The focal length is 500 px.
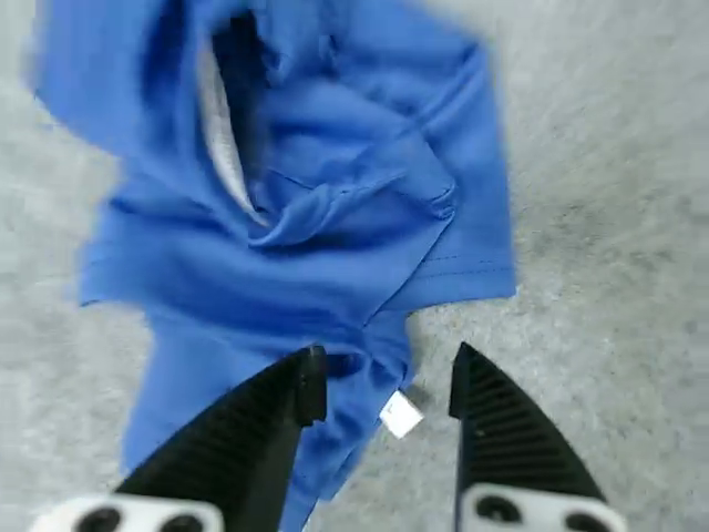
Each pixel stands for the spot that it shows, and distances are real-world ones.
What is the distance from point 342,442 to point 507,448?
9.6 centimetres

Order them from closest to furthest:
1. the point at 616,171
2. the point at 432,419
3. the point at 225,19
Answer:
the point at 225,19
the point at 616,171
the point at 432,419

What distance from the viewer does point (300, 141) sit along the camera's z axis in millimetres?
160

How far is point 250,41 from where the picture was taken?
0.149 meters

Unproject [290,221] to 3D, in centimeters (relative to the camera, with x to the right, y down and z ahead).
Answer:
(-1.6, -1.2, 15.2)

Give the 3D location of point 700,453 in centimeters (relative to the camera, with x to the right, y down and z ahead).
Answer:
(15.2, 8.2, 21.3)

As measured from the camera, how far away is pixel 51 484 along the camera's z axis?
0.700ft

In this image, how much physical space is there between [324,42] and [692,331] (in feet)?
0.553

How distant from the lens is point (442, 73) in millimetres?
154

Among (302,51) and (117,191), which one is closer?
(302,51)

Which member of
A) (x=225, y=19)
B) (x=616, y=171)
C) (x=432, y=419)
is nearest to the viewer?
(x=225, y=19)

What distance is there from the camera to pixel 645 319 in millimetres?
186

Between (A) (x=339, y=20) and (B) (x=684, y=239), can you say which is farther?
(B) (x=684, y=239)

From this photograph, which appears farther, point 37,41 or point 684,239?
point 684,239

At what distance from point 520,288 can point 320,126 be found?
90 millimetres

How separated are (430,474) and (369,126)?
144mm

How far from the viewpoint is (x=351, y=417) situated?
0.569ft

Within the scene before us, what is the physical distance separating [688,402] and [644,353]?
0.034 meters

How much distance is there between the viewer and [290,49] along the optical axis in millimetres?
144

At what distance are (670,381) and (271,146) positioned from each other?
17.5 cm

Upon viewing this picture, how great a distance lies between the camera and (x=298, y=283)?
164 millimetres

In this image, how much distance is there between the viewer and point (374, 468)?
0.209 metres

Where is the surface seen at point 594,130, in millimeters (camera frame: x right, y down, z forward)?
(79, -41, 158)
